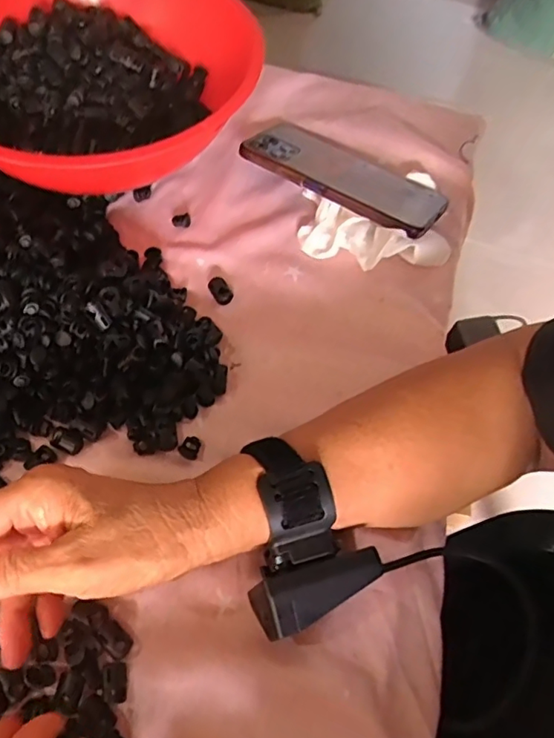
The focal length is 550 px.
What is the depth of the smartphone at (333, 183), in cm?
44.9
